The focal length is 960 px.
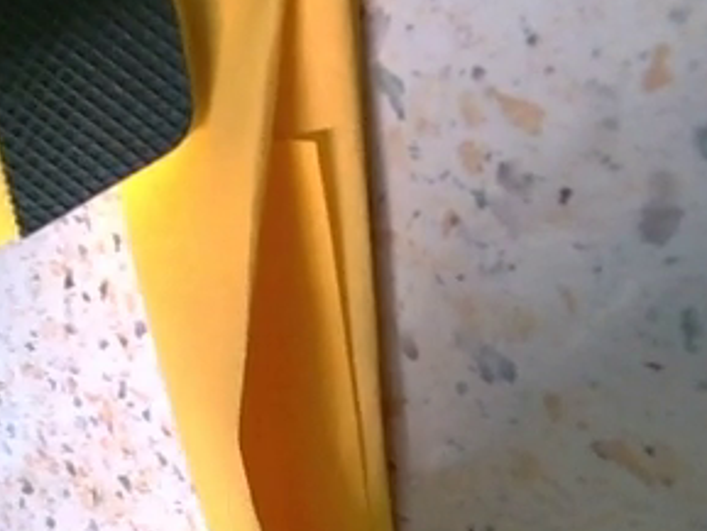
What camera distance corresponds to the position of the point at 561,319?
69mm

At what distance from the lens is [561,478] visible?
0.072 m

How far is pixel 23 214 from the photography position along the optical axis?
8.5 cm

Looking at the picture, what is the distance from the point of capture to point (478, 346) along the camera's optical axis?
0.247 feet

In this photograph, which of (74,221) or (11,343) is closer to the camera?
(74,221)

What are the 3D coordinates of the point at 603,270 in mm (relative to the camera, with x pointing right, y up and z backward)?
(17, 0, -66)

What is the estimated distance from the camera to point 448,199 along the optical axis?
74 mm

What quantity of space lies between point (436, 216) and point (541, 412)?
0.017 metres

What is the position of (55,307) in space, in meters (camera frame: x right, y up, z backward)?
(-0.041, -0.006, -0.129)

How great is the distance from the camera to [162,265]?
9.9 cm

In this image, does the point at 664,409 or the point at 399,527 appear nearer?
the point at 664,409

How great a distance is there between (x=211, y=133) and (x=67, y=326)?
0.171 ft

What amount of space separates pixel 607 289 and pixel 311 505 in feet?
0.127

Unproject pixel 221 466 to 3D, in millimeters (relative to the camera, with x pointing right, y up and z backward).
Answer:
(-14, -21, -101)

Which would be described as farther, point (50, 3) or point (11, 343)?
point (11, 343)

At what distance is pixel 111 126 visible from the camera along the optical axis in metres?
0.085

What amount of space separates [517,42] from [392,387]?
0.104 ft

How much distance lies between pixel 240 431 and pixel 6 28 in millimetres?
44

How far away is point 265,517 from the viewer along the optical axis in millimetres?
95

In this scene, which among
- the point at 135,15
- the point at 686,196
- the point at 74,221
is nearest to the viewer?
the point at 686,196

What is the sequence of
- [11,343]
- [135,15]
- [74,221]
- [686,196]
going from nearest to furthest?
[686,196], [135,15], [74,221], [11,343]

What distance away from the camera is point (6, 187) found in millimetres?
82

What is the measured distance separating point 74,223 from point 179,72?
4.0cm
